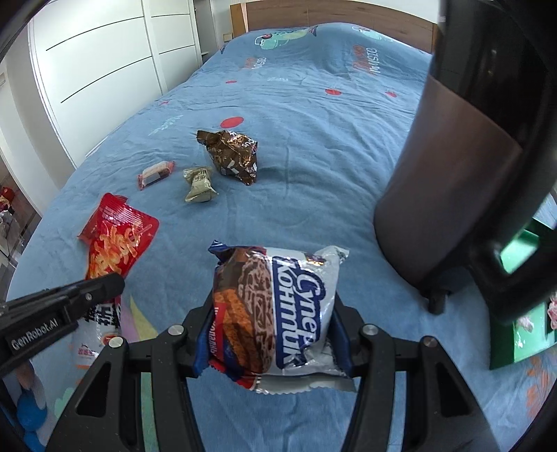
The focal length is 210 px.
The z-distance from the camera to point x=441, y=150 is 10 centimetres.
From where the picture was taken, point x=184, y=323 is about 8 centimetres away.
From the lens, point x=410, y=78 is about 58 centimetres away.
Along the camera's viewing axis, point x=267, y=289 is 9 centimetres out.
Between point x=326, y=59 and point x=441, y=285, the object deeper in the scene is point x=326, y=59.
In this image, the depth of point x=423, y=263 is roughly 14 centimetres.
